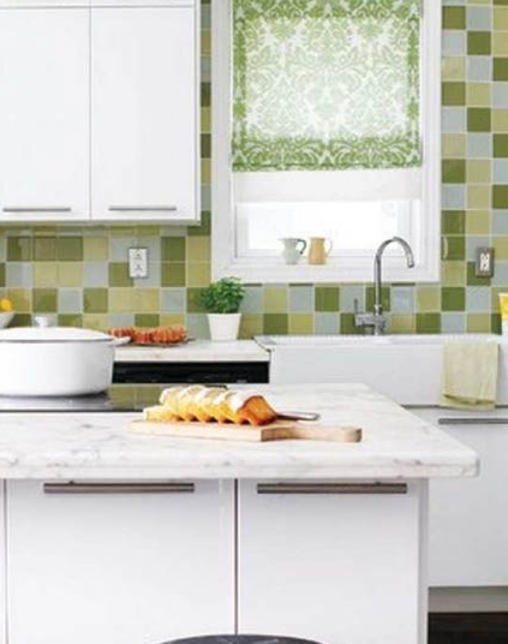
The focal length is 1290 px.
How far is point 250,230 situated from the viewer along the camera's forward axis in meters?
5.09

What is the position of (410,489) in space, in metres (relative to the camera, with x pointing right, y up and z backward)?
(0.26, -0.27, -2.11)

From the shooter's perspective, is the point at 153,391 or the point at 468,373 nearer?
the point at 153,391

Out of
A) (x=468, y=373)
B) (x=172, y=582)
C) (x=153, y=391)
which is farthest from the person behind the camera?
(x=468, y=373)

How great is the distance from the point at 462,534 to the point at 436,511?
0.13 metres

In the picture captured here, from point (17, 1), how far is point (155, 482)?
9.51ft

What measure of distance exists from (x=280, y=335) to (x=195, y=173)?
0.77 metres

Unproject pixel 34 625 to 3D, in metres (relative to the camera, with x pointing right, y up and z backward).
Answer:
(-0.36, -0.50, -2.10)

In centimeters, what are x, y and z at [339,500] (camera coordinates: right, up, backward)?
(14, -29, -211)

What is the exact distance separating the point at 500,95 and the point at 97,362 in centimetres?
286

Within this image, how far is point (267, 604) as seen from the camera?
212 centimetres

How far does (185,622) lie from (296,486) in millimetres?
293

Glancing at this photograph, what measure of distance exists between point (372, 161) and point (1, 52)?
1.47 meters

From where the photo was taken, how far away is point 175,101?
4.57 meters

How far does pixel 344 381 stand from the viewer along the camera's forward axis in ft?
14.4

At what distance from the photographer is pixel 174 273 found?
4987 mm

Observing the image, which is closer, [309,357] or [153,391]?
[153,391]

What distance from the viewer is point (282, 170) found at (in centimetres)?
506

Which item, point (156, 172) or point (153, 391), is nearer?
point (153, 391)

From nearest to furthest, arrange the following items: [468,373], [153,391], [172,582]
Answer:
[172,582] < [153,391] < [468,373]

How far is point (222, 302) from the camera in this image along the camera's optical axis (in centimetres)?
482

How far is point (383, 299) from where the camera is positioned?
503cm

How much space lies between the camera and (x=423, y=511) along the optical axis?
2.14 metres
